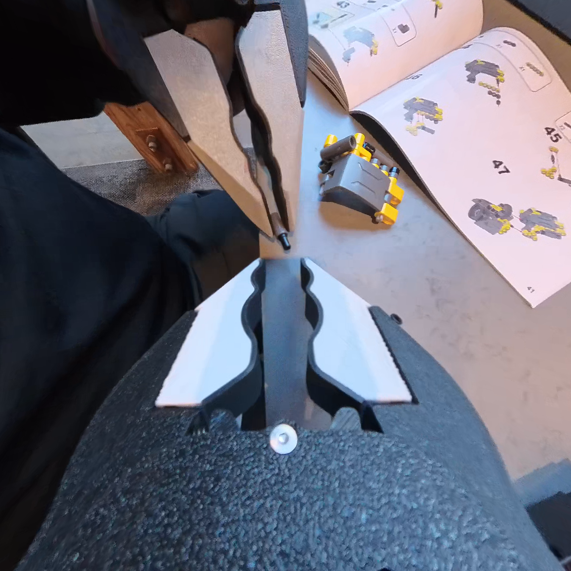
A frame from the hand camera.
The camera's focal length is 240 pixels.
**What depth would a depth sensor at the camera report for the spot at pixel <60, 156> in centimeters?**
106.9

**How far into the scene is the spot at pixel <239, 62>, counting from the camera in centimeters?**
11.4

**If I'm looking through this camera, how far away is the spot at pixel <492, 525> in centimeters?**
4.1

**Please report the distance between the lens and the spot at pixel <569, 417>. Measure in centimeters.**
12.9

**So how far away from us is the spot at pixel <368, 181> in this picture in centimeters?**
14.7

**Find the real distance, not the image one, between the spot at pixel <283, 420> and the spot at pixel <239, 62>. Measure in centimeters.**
18.4

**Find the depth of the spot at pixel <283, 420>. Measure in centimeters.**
13.5

